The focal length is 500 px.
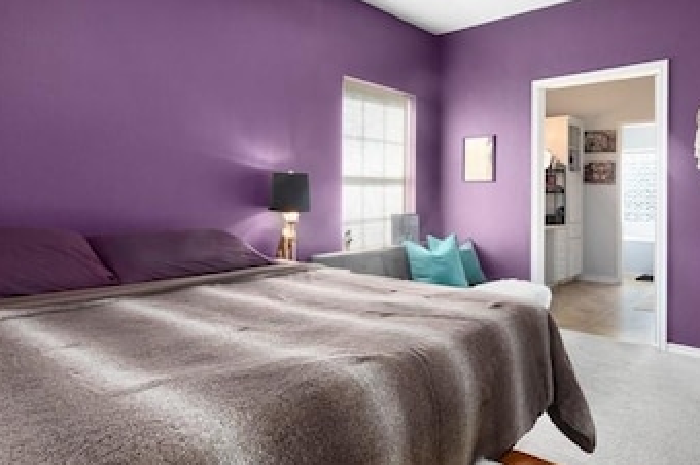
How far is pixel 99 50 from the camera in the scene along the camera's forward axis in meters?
2.78

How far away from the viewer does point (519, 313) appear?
1.68 meters

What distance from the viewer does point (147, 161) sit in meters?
2.99

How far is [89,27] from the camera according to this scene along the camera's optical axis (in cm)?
274

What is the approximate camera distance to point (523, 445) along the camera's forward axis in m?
2.30

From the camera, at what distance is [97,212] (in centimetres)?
282

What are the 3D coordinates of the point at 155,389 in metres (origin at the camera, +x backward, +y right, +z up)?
(-1.10, -0.38, -0.32)

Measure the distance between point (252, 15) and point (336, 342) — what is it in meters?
2.75

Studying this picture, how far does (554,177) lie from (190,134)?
482 centimetres

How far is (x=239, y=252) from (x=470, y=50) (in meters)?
3.12

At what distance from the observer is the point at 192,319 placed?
172cm

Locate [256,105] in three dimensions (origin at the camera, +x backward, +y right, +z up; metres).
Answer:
(-3.48, -0.60, 0.88)

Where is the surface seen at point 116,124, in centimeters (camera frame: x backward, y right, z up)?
(-287, -123, 60)

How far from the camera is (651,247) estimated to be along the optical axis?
688 cm

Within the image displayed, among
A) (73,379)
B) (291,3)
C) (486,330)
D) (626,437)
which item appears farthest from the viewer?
(291,3)

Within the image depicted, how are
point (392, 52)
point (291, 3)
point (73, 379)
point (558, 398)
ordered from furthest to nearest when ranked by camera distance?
1. point (392, 52)
2. point (291, 3)
3. point (558, 398)
4. point (73, 379)

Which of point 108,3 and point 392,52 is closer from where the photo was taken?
point 108,3

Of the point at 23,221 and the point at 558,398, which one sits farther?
the point at 23,221

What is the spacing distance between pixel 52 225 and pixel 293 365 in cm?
202

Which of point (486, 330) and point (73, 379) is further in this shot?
point (486, 330)

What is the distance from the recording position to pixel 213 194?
3294mm

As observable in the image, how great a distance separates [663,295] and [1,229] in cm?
398

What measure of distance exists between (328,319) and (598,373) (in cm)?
231
